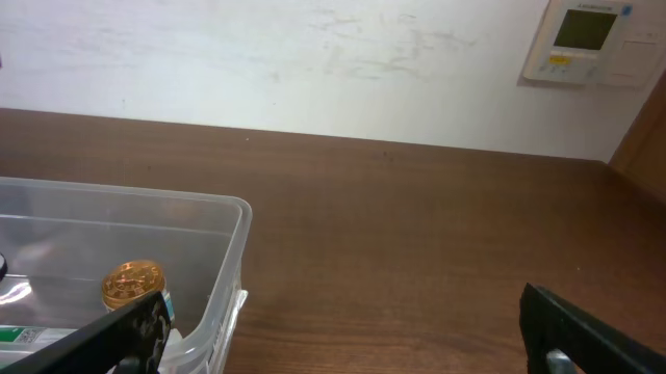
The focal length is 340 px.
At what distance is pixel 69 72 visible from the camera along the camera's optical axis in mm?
562

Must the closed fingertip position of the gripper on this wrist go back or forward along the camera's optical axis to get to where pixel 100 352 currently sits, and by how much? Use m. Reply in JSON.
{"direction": "back", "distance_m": 0.028}

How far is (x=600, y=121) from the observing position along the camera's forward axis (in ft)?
2.00

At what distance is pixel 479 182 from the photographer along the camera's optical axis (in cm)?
53.3

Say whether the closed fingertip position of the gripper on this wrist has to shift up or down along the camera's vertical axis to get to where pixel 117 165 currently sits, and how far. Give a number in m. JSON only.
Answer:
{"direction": "up", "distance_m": 0.063}

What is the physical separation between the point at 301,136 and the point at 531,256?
1.314 feet

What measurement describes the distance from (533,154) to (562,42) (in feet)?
0.68

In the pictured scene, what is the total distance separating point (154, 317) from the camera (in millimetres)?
85

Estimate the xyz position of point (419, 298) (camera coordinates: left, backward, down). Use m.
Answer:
(-0.086, -0.324, 0.109)

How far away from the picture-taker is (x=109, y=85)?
0.57 m

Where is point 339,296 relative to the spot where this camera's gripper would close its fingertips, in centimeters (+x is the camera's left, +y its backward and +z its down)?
(-0.9, -22.2, 6.9)

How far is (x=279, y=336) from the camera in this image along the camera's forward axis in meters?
0.28

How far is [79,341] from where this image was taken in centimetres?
6.5

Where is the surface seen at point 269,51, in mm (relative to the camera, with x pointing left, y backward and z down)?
(99, -549, -220)

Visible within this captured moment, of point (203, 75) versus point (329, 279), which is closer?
point (329, 279)

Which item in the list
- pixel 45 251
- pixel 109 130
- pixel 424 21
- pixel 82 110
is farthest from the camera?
pixel 82 110

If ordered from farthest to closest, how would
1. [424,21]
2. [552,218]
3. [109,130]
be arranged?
1. [109,130]
2. [424,21]
3. [552,218]

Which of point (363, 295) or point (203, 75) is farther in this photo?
point (203, 75)

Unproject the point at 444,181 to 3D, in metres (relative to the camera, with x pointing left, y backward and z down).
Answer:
(-0.179, -0.525, -0.007)

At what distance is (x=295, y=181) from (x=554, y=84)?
47.5 cm

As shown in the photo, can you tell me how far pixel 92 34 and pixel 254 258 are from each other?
47.5 centimetres

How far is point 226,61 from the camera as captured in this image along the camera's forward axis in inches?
21.90

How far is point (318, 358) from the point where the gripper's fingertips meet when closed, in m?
0.20

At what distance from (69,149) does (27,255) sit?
0.885ft

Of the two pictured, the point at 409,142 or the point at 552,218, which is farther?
the point at 409,142

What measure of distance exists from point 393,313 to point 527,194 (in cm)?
33.9

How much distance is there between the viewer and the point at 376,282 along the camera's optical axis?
336 mm
